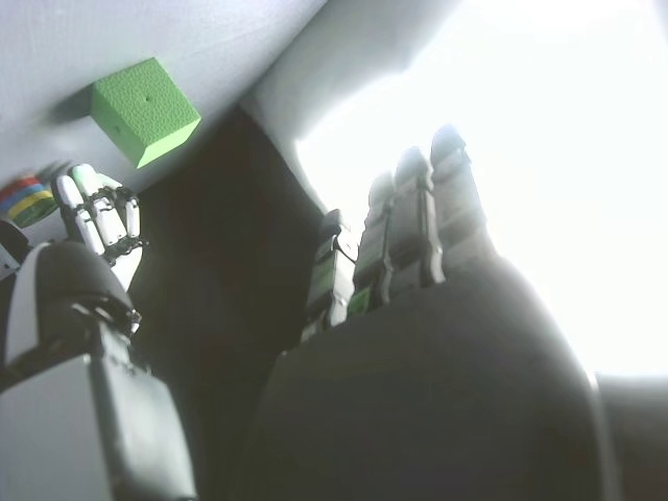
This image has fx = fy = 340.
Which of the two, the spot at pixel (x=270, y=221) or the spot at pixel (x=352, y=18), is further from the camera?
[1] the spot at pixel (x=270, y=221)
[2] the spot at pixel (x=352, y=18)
1
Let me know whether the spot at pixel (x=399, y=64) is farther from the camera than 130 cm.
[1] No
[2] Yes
1
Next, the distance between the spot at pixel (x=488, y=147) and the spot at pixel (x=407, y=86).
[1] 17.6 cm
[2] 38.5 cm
1
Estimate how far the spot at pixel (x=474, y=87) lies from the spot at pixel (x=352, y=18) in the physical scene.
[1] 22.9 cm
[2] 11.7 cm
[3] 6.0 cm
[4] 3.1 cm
1
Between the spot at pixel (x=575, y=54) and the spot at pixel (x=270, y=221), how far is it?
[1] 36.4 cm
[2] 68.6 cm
2
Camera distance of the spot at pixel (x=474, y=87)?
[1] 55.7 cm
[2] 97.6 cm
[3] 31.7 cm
1
